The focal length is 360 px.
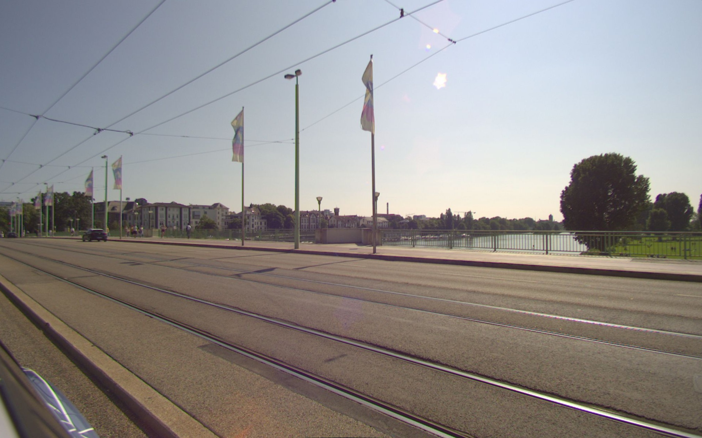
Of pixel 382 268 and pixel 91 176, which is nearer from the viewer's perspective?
pixel 382 268

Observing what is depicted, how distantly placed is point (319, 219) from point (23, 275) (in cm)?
1870

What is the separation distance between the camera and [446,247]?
2070 cm

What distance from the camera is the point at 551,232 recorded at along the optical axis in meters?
17.2

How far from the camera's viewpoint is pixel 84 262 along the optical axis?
47.4 ft

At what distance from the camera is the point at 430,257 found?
1585cm

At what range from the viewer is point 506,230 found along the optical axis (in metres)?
18.6

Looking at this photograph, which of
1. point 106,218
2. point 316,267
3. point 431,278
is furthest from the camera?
point 106,218

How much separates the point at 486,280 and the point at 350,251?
10.9 m

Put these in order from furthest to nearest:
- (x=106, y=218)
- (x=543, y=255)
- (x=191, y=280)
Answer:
1. (x=106, y=218)
2. (x=543, y=255)
3. (x=191, y=280)

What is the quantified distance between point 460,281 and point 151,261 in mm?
12002

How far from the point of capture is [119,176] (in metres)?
44.1

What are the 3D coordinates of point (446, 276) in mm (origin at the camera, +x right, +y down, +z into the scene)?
(3066, 1719, 11048)

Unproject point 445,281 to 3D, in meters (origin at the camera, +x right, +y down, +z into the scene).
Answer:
(2.69, 1.67, 9.80)

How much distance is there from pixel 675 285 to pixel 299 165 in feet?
59.6

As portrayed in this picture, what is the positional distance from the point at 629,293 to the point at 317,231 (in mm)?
21270

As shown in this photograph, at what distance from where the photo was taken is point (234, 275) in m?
10.3

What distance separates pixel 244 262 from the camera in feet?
49.2

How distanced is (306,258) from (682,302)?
13.2m

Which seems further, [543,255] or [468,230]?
[468,230]

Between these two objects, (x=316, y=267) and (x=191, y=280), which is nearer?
(x=191, y=280)

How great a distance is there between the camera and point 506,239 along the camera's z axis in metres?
18.6

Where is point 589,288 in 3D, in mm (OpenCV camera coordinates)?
(5701, 1609, 8528)
